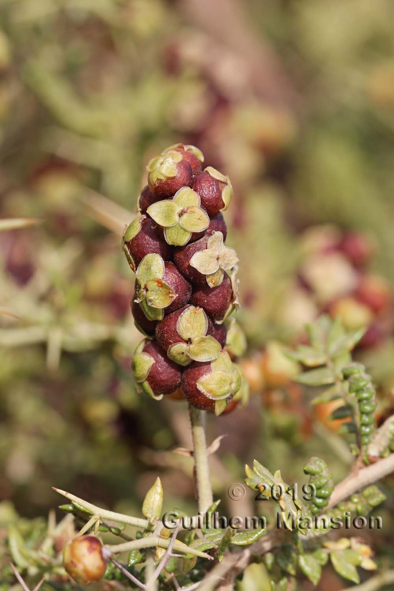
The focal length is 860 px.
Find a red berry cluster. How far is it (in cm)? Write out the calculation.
Location: (184, 281)
Opposite edges: (179, 144), (191, 404)
Span in the image = √((191 − 179)² + (404 − 144)²) = 260 px
Actual span ≈ 2.6 cm
Distance = focal length × actual span ÷ span in the image = 860 × 2.6 ÷ 260 = 8.6 cm
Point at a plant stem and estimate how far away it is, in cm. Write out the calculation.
Location: (201, 459)
Opposite edges: (196, 408), (205, 511)
Span in the image = √((205 − 196)² + (511 − 408)²) = 103 px
Actual span ≈ 1.1 cm
Distance = focal length × actual span ÷ span in the image = 860 × 1.1 ÷ 103 = 9.2 cm
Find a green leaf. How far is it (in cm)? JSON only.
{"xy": [153, 501], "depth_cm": 8.7}
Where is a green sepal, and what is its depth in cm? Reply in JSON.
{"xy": [215, 385], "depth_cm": 8.7}
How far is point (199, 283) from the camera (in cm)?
8.7
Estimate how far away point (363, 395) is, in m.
0.10
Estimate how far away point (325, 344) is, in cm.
11.6
